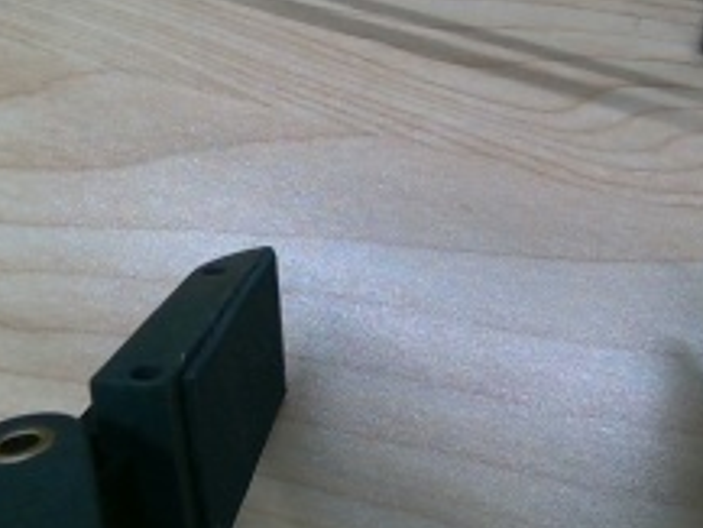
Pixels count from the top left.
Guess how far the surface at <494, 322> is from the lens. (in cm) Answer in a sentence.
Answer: The depth of the surface at <494, 322> is 10.9 centimeters.
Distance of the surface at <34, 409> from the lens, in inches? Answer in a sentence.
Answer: The distance between the lens and the surface at <34, 409> is 4.4 inches.
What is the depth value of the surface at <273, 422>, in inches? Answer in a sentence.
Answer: From the lens, the surface at <273, 422> is about 4.2 inches away.
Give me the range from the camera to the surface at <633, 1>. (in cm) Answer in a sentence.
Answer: The z-distance from the camera to the surface at <633, 1> is 14.0 centimeters.
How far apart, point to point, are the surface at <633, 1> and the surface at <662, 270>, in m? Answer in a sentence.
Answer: distance from the surface at <633, 1> to the surface at <662, 270> is roughly 0.064 meters
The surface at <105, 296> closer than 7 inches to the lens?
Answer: Yep.
